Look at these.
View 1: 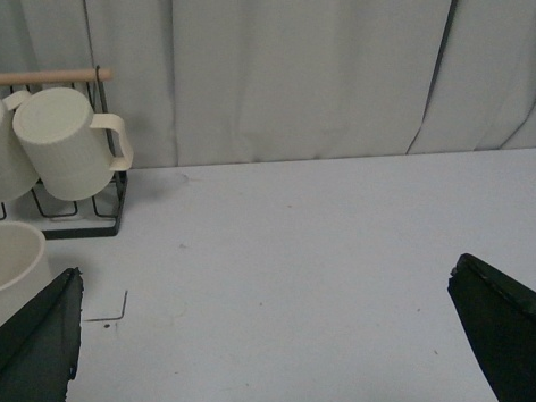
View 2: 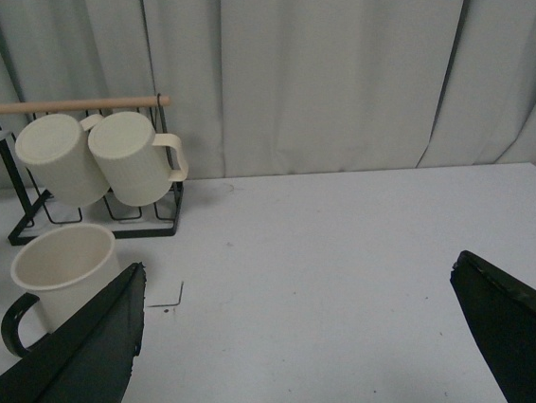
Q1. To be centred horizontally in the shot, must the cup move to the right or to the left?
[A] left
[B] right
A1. B

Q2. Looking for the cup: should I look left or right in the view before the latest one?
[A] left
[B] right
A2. A

